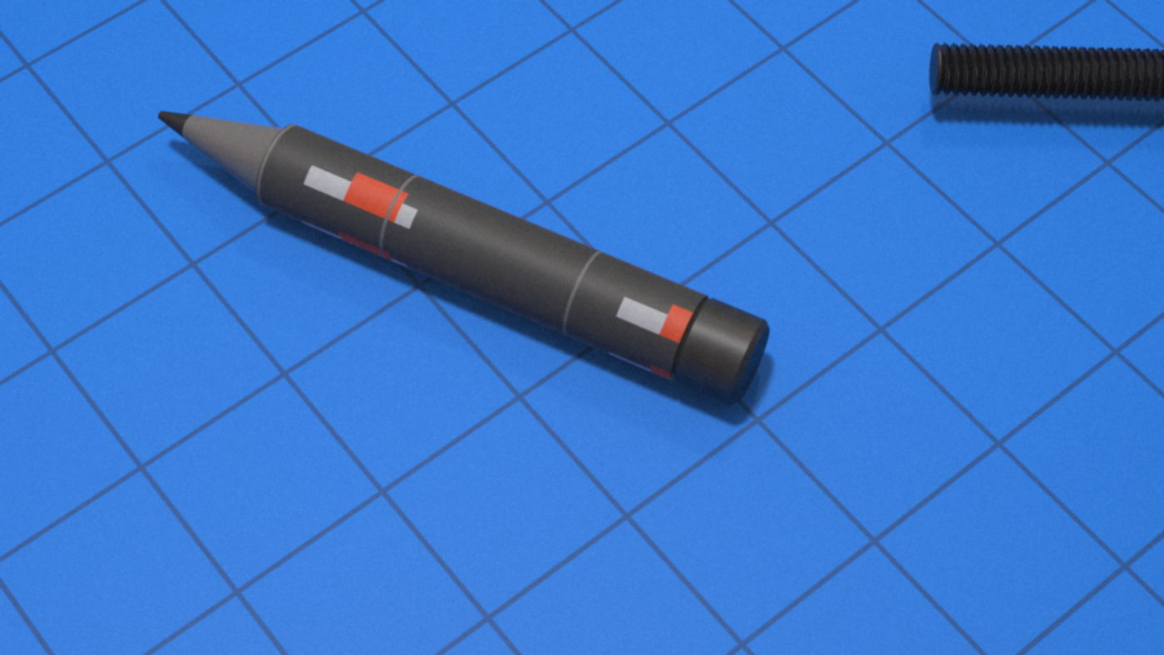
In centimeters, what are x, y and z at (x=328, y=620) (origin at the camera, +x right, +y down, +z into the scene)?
(-4.1, 4.7, 30.7)

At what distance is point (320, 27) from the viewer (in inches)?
14.59

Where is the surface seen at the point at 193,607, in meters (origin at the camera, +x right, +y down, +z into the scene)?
(-0.062, 0.045, 0.308)

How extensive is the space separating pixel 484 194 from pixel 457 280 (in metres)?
0.026

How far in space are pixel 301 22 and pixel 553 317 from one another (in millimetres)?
88

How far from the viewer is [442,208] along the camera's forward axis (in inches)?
12.98

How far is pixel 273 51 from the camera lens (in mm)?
367

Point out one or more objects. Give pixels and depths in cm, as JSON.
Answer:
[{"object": "bolt", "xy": [1047, 71], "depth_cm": 35.0}]

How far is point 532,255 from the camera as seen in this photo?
1.066 feet

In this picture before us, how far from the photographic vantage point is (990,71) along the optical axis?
350 mm

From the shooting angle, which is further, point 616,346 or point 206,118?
point 206,118

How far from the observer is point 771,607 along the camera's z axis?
0.309 meters

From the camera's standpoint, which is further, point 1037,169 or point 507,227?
point 1037,169

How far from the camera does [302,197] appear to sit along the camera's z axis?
0.335m

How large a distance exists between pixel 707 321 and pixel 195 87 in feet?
0.370

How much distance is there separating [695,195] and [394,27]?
0.228ft

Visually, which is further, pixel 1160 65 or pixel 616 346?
pixel 1160 65

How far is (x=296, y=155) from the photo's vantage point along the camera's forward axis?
33.5cm
